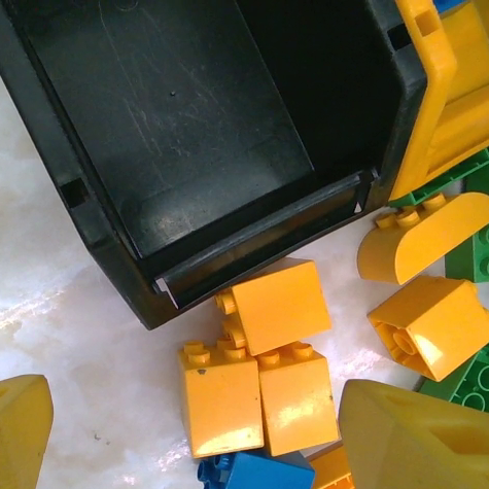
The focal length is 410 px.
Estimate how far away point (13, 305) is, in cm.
18.8
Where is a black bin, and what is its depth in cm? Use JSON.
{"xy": [210, 134], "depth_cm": 19.7}
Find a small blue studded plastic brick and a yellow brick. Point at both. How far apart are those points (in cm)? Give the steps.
Small blue studded plastic brick: pixel (244, 473), depth ~ 17.4 cm
Yellow brick: pixel (294, 376), depth ~ 17.6 cm
Offset in the image plane ~ 4.7 cm
Depth offset = 17.6 - 17.4 = 0.2 cm
Distance = sqrt(offset in the image plane**2 + depth offset**2) = sqrt(4.7**2 + 0.2**2) = 4.7 cm
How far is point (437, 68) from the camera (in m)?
0.128
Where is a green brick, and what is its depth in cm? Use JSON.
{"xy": [486, 383], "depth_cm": 20.6}
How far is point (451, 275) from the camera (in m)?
0.217
